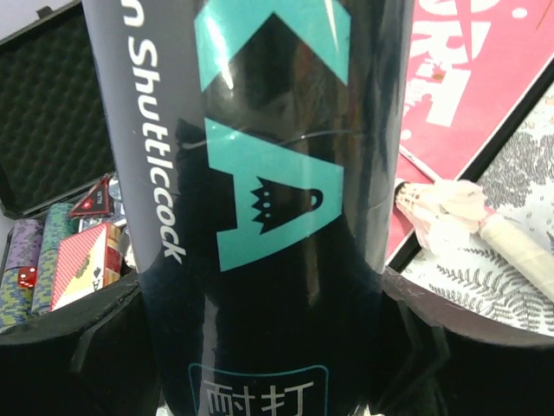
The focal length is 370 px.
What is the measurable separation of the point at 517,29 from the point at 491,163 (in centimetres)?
18.7

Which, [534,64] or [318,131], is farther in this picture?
[534,64]

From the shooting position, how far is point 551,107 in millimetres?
382

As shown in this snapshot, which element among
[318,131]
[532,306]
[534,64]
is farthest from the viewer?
[534,64]

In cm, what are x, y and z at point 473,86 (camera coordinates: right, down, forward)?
(21.5, -13.3, 40.6)

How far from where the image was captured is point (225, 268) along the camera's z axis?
70 millimetres

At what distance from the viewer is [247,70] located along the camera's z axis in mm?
55

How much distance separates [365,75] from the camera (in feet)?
0.200

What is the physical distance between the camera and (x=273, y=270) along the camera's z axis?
7.0cm

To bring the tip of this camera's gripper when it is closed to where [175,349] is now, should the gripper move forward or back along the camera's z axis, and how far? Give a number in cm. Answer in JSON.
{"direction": "back", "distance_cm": 6.4}

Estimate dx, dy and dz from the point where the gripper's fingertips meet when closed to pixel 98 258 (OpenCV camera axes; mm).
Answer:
(-177, 31, 222)

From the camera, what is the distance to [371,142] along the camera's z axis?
68mm

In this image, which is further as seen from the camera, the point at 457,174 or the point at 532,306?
the point at 457,174

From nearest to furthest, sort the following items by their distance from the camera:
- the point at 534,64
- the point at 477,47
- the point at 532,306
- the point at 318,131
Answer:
the point at 318,131 → the point at 532,306 → the point at 534,64 → the point at 477,47

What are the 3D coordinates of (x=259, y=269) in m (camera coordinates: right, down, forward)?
(-0.003, 0.011, 0.070)

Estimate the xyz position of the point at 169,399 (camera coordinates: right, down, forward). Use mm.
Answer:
(-29, 51, 98)

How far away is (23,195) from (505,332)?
0.569 meters

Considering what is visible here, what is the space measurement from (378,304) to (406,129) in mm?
353

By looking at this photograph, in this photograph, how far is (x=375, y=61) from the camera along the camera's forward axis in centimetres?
6.1

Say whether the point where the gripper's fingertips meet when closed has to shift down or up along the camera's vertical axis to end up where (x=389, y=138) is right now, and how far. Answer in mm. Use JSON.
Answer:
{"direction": "up", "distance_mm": 34}

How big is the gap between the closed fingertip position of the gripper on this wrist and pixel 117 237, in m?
0.295

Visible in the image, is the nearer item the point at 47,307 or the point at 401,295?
the point at 401,295

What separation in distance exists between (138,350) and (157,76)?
6.9cm

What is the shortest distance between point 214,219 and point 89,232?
0.382 meters

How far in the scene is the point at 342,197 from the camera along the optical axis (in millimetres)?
68

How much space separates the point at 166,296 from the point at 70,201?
45.4cm

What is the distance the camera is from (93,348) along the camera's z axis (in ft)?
0.230
